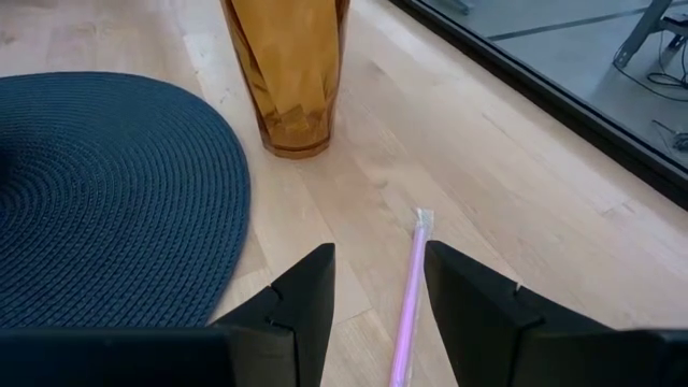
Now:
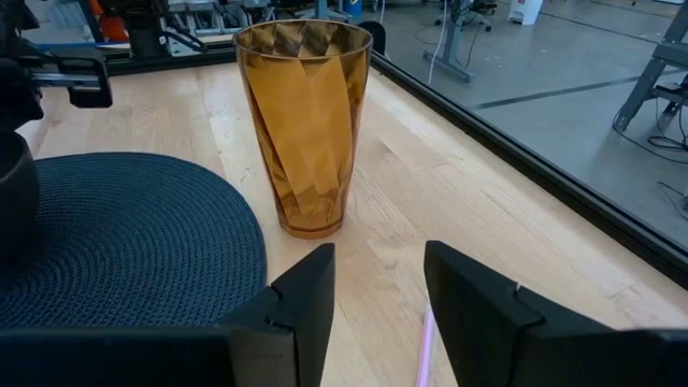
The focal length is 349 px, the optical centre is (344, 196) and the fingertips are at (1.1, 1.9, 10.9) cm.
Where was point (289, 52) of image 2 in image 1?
out of view
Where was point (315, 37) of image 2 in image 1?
out of view
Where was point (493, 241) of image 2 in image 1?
[489, 161]
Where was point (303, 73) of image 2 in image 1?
out of view
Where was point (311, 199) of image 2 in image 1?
[295, 118]
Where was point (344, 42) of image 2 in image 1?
out of view
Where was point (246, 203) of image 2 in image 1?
[226, 124]
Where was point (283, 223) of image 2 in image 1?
[266, 142]
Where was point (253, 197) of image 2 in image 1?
[233, 117]
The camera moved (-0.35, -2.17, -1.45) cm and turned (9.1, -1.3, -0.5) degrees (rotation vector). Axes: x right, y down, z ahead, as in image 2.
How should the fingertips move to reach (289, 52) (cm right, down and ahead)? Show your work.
Same point in image 1: out of view, so can't triangulate
Estimated depth ~ 25.5 cm
Right of the camera = (x - centre x) * depth / focal length = (289 - 344) * 25.5 / 349 = -4.0 cm
Down from the camera = (y - centre y) * depth / focal length = (52 - 196) * 25.5 / 349 = -10.5 cm
From the fingertips = (right, down, depth) - fingertips = (-4.0, -10.5, 25.5) - (1.1, 1.9, 10.9) = (-5.1, -12.4, 14.6) cm
Would the fingertips close on that exact spot? no
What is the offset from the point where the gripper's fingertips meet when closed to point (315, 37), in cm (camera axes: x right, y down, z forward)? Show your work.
Same point in image 1: out of view, so can't triangulate
Estimated depth ~ 25.5 cm
Right of the camera = (x - centre x) * depth / focal length = (315 - 344) * 25.5 / 349 = -2.1 cm
Down from the camera = (y - centre y) * depth / focal length = (37 - 196) * 25.5 / 349 = -11.6 cm
From the fingertips = (right, down, depth) - fingertips = (-2.1, -11.6, 25.5) - (1.1, 1.9, 10.9) = (-3.2, -13.5, 14.6) cm
Would the fingertips close on that exact spot? no
